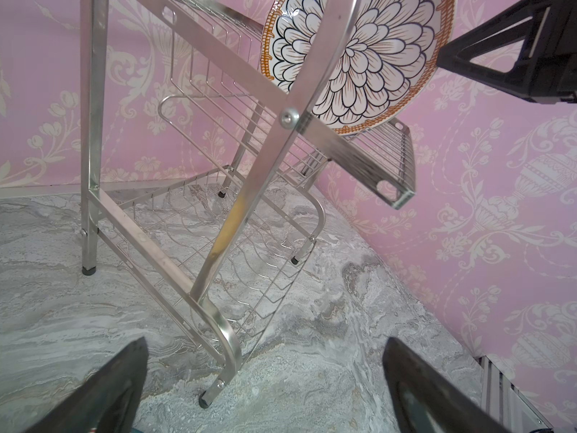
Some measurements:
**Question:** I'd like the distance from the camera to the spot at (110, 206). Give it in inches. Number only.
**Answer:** 9.1

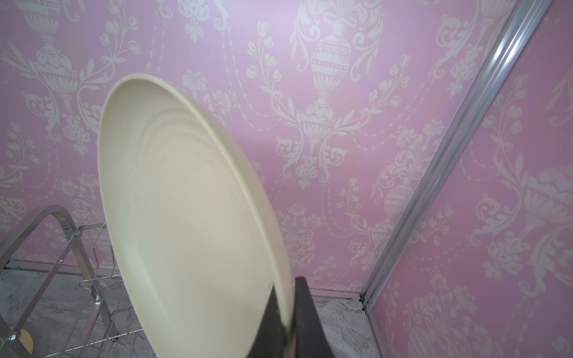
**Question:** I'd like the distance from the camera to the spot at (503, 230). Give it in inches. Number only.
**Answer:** 14.8

